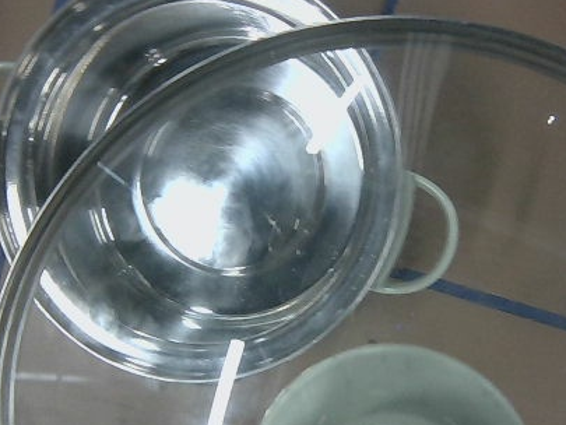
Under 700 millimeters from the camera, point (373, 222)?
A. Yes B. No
A

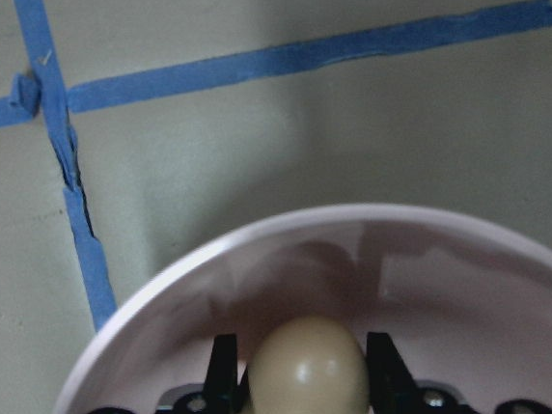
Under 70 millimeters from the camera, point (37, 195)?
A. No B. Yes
A

